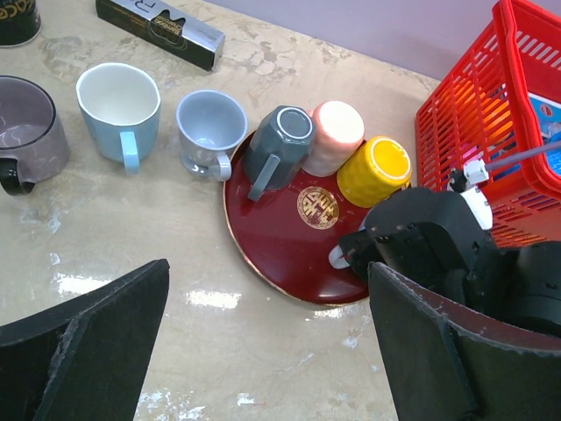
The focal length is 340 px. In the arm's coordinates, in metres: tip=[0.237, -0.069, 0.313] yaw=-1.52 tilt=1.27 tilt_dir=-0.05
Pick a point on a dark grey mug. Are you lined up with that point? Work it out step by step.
Dark grey mug: pixel (281, 144)
Spot straight below the gripper: (198, 329)
Offset right in the picture ~ 0.069 m
Offset up in the picture ~ 0.207 m
Picture right, in the arm's axes = (cos(yaw), sin(yaw)) = (cos(-1.52), sin(-1.52)) = (0.051, -0.999)
Picture up, in the arm's axes = (-sin(yaw), cos(yaw)) = (0.999, 0.051)
Move = offset right * picture right + offset up * picture up = 0.069 * (0.051, -0.999) + 0.207 * (0.999, 0.051) = (0.210, -0.058) m
Goal = tip + move = (0.237, -0.069) + (0.210, -0.058) = (0.447, -0.127) m
Distance to move = sqrt(0.210**2 + (-0.058)**2) = 0.218 m
Lined up (within 0.02 m)? 0.218 >= 0.02, so no
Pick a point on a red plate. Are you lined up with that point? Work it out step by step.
Red plate: pixel (285, 234)
Spot straight below the gripper: (198, 329)
Offset right in the picture ~ 0.109 m
Offset up in the picture ~ 0.132 m
Picture right, in the arm's axes = (cos(yaw), sin(yaw)) = (cos(-1.52), sin(-1.52)) = (0.051, -0.999)
Picture up, in the arm's axes = (-sin(yaw), cos(yaw)) = (0.999, 0.051)
Move = offset right * picture right + offset up * picture up = 0.109 * (0.051, -0.999) + 0.132 * (0.999, 0.051) = (0.137, -0.102) m
Goal = tip + move = (0.237, -0.069) + (0.137, -0.102) = (0.374, -0.171) m
Distance to move = sqrt(0.137**2 + (-0.102)**2) = 0.171 m
Lined up (within 0.02 m)? 0.171 >= 0.02, so no
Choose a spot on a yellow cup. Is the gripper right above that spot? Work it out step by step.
Yellow cup: pixel (377, 170)
Spot straight below the gripper: (198, 329)
Offset right in the picture ~ 0.217 m
Offset up in the picture ~ 0.209 m
Picture right, in the arm's axes = (cos(yaw), sin(yaw)) = (cos(-1.52), sin(-1.52)) = (0.051, -0.999)
Picture up, in the arm's axes = (-sin(yaw), cos(yaw)) = (0.999, 0.051)
Move = offset right * picture right + offset up * picture up = 0.217 * (0.051, -0.999) + 0.209 * (0.999, 0.051) = (0.220, -0.206) m
Goal = tip + move = (0.237, -0.069) + (0.220, -0.206) = (0.457, -0.275) m
Distance to move = sqrt(0.220**2 + (-0.206)**2) = 0.301 m
Lined up (within 0.02 m)? 0.301 >= 0.02, so no
